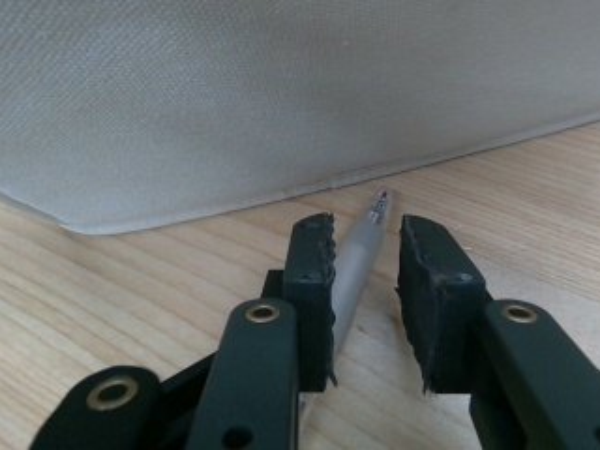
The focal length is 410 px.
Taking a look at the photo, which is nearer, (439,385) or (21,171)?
(439,385)

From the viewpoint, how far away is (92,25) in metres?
0.07

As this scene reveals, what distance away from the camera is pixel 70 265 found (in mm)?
140

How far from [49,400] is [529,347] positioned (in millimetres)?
125

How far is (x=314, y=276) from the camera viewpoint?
75 mm

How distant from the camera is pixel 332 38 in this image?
0.08 metres

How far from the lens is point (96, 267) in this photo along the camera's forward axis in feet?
0.45

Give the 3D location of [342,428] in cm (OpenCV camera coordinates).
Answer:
(1.1, 5.3, 10.5)

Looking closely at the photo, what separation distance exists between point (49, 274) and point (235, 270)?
6.2cm

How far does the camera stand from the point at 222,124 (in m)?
0.10

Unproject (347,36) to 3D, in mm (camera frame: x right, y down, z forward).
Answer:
(9, -37, 79)

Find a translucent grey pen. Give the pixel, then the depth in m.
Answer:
[355,257], 0.107 m

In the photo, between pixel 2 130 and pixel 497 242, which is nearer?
pixel 2 130

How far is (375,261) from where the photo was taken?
124 mm

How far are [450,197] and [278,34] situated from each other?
82 millimetres

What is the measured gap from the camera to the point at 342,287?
112mm

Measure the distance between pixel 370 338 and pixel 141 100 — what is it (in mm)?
83

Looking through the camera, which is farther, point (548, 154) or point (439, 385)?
point (548, 154)
